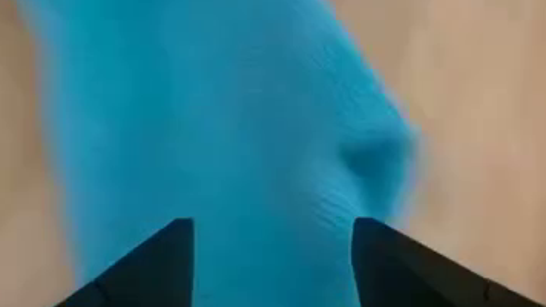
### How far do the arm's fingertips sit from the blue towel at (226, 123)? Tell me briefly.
58 mm, roughly.

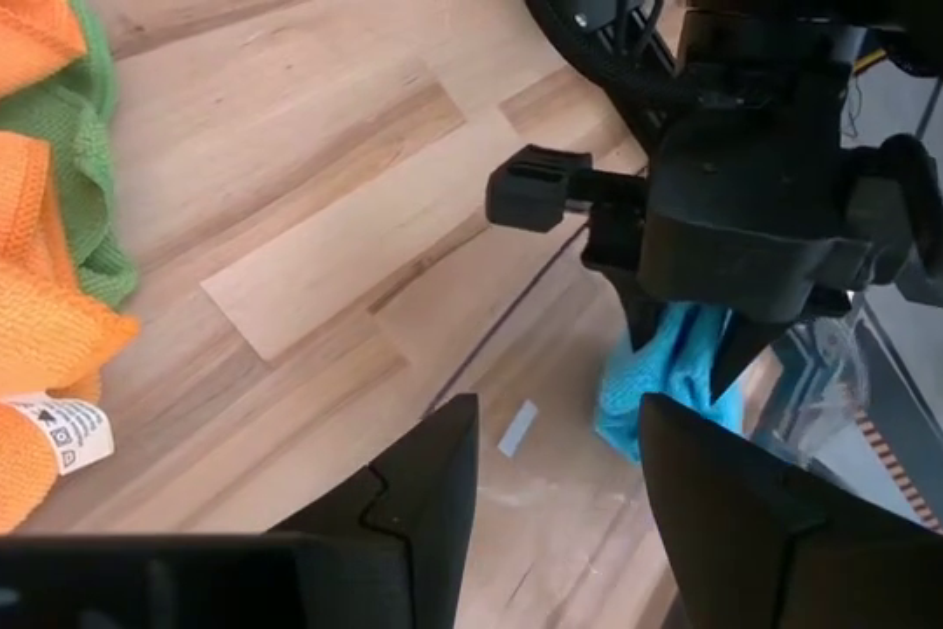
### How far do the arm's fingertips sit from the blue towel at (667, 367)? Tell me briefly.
157 mm, roughly.

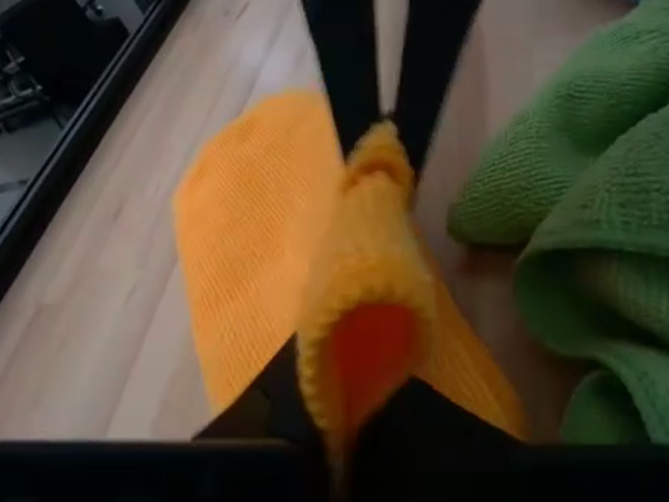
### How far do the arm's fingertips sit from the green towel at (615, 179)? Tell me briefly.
81 mm, roughly.

